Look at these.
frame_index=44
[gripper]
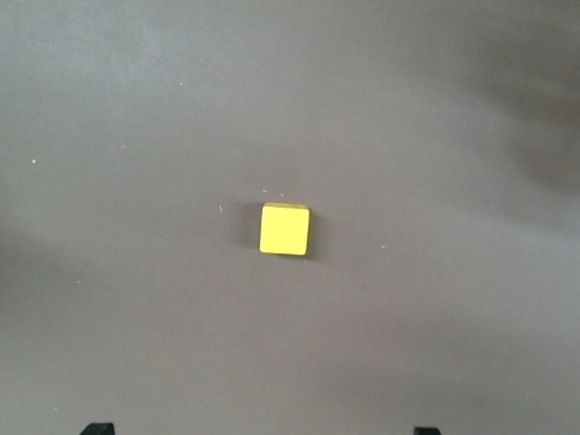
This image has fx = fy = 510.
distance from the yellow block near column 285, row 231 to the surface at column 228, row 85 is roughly 17 centimetres
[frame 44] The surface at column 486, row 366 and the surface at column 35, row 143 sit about 59 centimetres from each other.
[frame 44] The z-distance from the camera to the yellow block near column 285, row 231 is 54 centimetres.
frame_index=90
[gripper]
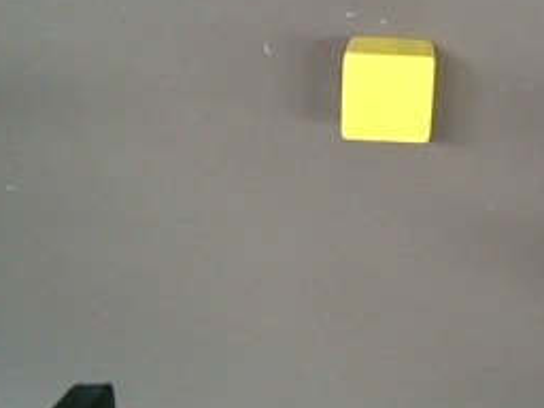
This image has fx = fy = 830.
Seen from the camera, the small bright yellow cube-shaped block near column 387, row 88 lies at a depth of 44 centimetres.
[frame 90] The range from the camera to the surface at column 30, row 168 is 55 centimetres.
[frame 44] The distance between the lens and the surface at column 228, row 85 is 57 centimetres.
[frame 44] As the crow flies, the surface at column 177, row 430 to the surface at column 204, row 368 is 9 centimetres.
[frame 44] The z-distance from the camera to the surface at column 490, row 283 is 59 centimetres.
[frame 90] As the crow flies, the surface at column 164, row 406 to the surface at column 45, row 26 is 27 centimetres.
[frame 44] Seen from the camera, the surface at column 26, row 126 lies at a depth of 58 centimetres.
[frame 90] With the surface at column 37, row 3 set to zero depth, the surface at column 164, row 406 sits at 10 centimetres.
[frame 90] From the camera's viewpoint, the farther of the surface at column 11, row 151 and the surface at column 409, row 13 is the surface at column 11, row 151.
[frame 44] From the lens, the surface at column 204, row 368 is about 61 centimetres away.
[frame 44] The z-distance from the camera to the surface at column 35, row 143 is 58 centimetres.
